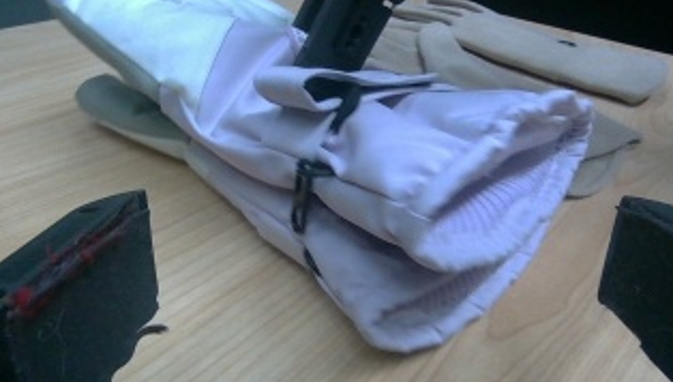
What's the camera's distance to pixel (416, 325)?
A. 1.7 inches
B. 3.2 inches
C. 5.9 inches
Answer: C.
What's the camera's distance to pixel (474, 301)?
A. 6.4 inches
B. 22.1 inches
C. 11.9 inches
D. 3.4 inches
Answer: A.
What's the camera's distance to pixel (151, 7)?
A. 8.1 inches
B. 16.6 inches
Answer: A.
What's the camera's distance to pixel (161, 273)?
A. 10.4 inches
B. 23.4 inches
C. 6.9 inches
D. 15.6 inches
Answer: C.
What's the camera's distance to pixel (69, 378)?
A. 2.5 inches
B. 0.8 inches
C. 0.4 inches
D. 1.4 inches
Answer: A.
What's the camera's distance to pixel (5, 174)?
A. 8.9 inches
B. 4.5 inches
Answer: A.
